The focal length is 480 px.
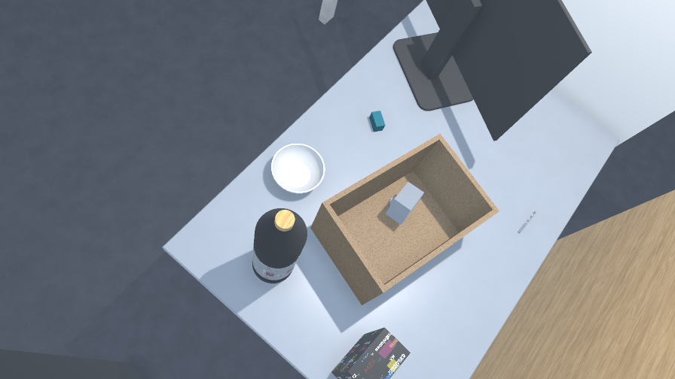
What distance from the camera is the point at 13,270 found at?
159.7 centimetres

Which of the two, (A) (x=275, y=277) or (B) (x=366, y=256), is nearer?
(A) (x=275, y=277)

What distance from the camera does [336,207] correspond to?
96.9cm

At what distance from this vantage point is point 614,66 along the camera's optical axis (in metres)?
1.169

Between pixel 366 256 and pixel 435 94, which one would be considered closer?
pixel 366 256

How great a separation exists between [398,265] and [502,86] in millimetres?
445

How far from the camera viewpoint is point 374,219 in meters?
1.091

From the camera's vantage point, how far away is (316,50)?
6.996 feet

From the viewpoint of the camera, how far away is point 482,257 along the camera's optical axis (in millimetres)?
1109

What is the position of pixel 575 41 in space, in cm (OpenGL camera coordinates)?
(40.4, 25.2, -81.8)

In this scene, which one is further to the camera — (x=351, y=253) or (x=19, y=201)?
(x=19, y=201)

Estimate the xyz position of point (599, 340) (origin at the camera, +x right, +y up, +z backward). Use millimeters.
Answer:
(608, -351, -1117)

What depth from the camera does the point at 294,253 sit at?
792 mm

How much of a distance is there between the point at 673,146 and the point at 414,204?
1944mm

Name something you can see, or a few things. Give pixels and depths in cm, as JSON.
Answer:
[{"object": "block", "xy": [377, 121], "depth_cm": 115.6}, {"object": "box", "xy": [372, 357], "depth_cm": 82.9}, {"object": "monitor", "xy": [492, 56], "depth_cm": 103.0}, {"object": "bottle", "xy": [278, 244], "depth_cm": 76.6}]

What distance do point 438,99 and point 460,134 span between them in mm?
105

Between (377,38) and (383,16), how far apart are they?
0.456 ft

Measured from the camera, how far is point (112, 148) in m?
1.806
